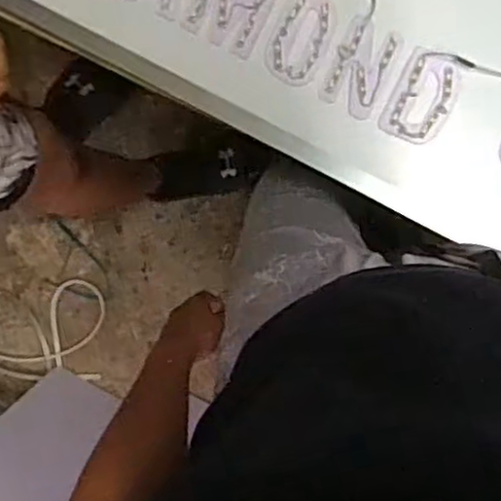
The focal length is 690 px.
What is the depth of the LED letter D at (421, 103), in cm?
63.5
